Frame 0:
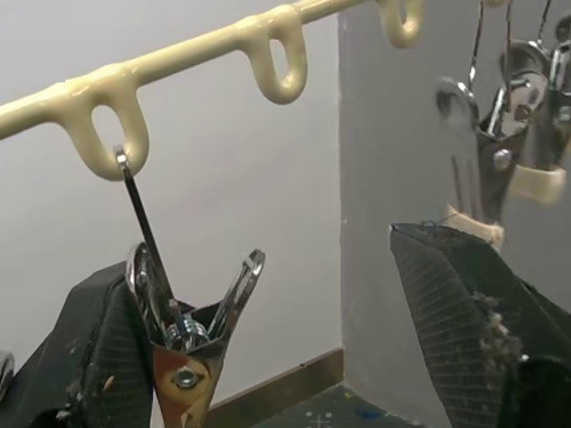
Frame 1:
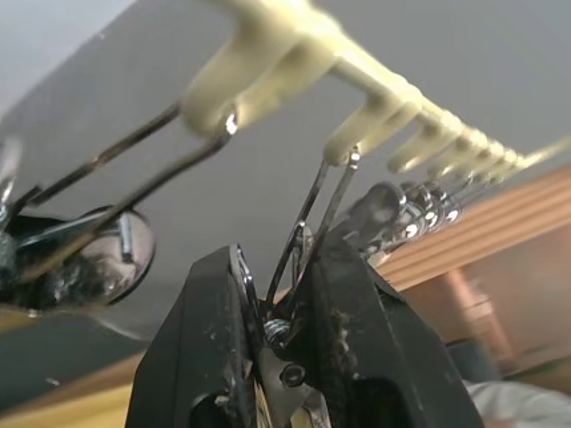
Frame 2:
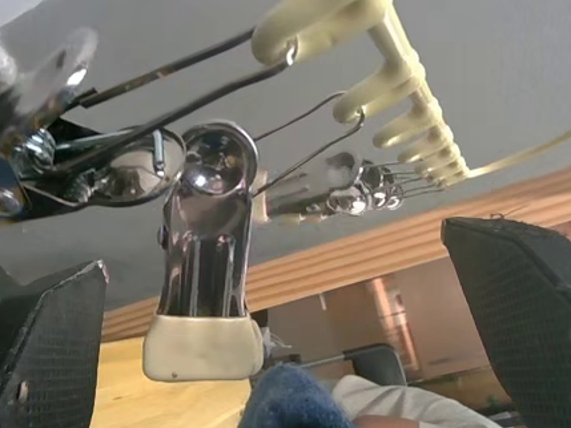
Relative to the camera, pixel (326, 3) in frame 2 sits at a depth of 122 mm.
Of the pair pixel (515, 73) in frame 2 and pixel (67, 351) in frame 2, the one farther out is pixel (515, 73) in frame 2.
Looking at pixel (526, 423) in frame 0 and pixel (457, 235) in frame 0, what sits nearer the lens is pixel (526, 423) in frame 0.
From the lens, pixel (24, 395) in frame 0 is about 63 mm away.
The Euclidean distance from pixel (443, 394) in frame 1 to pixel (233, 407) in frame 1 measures 26 mm.
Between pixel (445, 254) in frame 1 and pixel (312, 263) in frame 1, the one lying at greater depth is pixel (445, 254) in frame 1.
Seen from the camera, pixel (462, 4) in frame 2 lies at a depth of 505 mm.
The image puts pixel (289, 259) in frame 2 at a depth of 541 mm.
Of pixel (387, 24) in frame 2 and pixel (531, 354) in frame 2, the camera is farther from pixel (387, 24) in frame 2.
